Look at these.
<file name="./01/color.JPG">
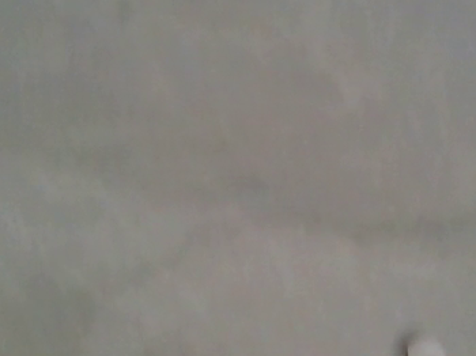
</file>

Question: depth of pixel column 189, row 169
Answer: 21.8 centimetres.

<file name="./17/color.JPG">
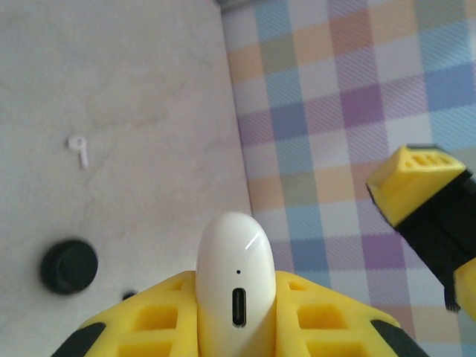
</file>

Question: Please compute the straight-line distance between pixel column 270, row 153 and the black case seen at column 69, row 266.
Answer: 59.8 centimetres.

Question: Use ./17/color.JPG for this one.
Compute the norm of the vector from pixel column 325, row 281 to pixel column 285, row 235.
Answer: 15.4 centimetres.

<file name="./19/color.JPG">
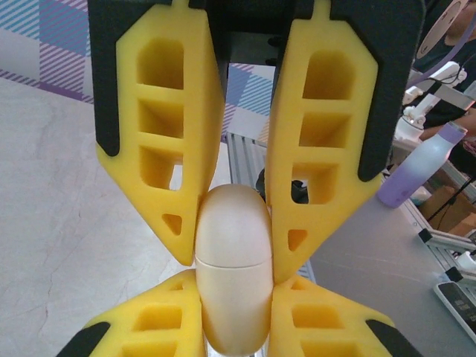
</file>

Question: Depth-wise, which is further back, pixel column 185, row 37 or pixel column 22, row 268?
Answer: Pixel column 22, row 268.

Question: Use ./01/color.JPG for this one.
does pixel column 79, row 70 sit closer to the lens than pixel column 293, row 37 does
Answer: Yes.

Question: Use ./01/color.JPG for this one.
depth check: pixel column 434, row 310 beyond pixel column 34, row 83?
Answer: Yes.

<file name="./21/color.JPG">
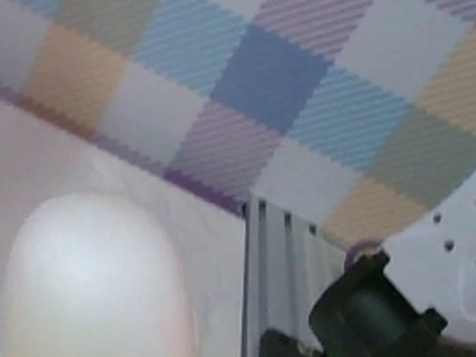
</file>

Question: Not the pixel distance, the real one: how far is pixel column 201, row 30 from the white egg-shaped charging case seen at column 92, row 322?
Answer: 66.6 centimetres.

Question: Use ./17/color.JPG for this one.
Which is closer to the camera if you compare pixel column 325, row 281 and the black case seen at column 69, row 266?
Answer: The black case seen at column 69, row 266.

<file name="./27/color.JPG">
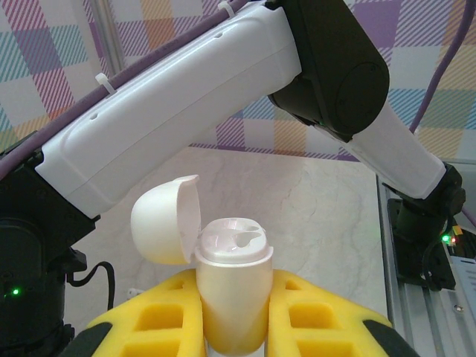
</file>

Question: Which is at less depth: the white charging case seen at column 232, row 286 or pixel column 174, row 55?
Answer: The white charging case seen at column 232, row 286.

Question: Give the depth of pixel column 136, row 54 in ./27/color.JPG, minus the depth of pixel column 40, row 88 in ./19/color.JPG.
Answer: 24.4 centimetres.

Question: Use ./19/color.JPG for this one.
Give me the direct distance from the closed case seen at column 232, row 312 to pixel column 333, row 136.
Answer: 4.8 centimetres.

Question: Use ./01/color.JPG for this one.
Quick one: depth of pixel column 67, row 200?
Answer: 20.0 centimetres.

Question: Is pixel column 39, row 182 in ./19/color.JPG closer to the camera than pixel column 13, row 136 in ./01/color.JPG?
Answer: No.

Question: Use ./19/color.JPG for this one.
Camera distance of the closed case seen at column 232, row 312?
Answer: 6.7 centimetres.

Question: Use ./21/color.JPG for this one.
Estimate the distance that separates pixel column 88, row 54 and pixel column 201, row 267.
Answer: 24.9 centimetres.

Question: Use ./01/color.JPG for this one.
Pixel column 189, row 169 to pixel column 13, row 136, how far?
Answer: 6.6 centimetres.

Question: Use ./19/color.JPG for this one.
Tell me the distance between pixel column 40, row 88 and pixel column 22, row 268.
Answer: 42.3 centimetres.

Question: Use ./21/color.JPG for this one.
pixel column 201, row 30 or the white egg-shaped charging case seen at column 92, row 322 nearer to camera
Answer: The white egg-shaped charging case seen at column 92, row 322.

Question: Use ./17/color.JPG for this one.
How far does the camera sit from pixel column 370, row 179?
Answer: 18.5 centimetres.

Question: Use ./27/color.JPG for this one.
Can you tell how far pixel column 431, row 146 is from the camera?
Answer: 69.2 centimetres.

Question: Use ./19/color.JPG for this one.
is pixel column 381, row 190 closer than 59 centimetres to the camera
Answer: No.

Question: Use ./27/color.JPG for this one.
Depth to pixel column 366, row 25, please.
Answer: 61.9 centimetres.

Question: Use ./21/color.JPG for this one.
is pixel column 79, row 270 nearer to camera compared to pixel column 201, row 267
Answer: Yes.

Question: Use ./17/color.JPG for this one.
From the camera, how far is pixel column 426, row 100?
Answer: 64.3 centimetres.

